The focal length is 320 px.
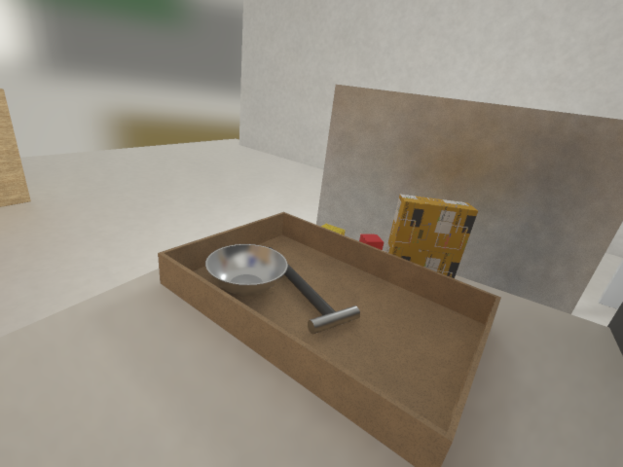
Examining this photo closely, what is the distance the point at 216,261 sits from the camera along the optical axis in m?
0.733

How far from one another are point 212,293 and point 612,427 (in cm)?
68.2

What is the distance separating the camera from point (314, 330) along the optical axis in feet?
1.963

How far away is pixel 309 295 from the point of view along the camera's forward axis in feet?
2.263

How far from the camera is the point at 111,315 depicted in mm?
595

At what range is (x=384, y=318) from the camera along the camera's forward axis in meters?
0.680

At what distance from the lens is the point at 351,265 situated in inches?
34.29

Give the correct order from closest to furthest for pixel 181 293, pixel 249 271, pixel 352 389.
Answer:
pixel 352 389 < pixel 181 293 < pixel 249 271

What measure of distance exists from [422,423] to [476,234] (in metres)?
0.901

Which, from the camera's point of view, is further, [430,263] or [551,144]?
[551,144]

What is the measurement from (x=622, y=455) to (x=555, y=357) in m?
0.193

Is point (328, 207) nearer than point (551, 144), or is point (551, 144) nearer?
point (551, 144)

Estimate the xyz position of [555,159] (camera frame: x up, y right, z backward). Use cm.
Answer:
(22.2, 72.6, -96.6)

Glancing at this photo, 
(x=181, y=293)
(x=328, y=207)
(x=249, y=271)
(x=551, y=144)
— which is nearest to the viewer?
(x=181, y=293)

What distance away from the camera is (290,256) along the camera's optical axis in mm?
878

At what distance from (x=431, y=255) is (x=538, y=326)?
27.3 centimetres

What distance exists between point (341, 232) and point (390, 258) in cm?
22.1

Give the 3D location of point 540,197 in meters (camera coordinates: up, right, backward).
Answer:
(0.114, 0.715, -1.012)

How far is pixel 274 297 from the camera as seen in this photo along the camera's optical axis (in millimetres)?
701

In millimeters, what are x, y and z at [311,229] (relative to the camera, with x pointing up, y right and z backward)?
(12, -1, -922)

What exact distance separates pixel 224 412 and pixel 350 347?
241 mm

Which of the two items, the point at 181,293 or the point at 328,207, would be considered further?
the point at 328,207

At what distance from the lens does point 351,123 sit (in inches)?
48.96
